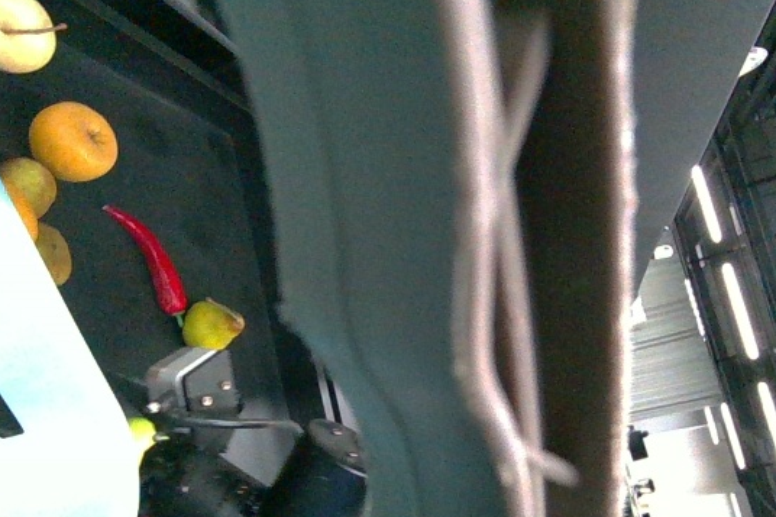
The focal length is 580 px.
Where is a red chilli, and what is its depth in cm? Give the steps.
Position in the image: (165, 280)
Edges: (123, 210), (182, 312)
Size in the image = √((182 - 123)² + (312 - 210)²) = 118 px
Actual size ≈ 13.9 cm
Distance = focal length · actual size / size in the image = 580 · 13.9 / 118 = 68.3 cm
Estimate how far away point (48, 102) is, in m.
0.641
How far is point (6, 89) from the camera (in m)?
0.596
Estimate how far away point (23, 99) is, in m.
0.612
